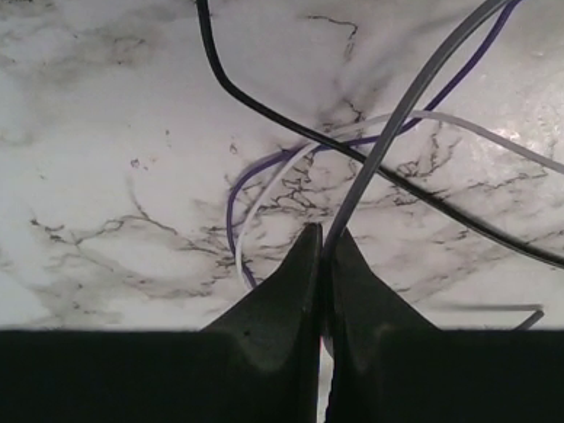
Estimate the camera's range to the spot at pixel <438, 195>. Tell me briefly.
Approximately 6.9 inches.

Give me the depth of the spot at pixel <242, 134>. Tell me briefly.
Around 7.2 inches.

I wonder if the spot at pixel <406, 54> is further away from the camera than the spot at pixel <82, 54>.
No.

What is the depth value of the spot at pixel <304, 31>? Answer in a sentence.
That's 6.1 inches.

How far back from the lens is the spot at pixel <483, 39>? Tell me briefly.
Around 5.6 inches.

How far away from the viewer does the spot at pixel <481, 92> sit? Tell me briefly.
About 5.9 inches from the camera.

